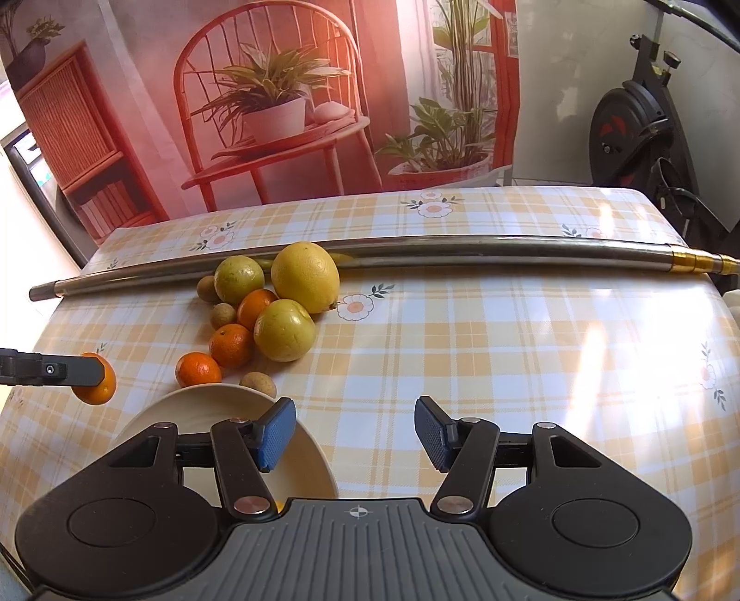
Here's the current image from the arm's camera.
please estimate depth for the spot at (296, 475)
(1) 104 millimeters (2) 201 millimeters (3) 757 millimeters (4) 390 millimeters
2
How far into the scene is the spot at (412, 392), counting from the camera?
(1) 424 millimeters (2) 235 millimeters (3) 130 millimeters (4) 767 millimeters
2
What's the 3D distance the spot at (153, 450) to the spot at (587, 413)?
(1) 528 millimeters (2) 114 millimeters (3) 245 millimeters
3
